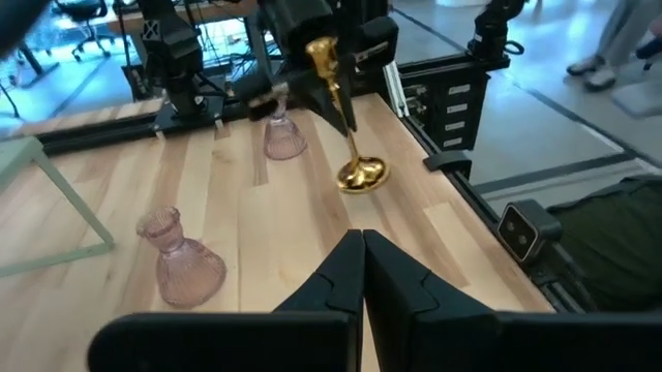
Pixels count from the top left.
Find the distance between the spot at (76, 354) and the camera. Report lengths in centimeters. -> approx. 31.4 centimeters
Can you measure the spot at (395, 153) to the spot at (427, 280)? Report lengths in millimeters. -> approx. 448 millimeters
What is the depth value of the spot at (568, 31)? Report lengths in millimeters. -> approx. 3133 millimeters
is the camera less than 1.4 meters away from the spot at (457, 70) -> yes
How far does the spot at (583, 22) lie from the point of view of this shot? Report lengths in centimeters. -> approx. 328.8 centimeters
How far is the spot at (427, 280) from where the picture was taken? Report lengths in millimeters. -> approx. 70 millimeters
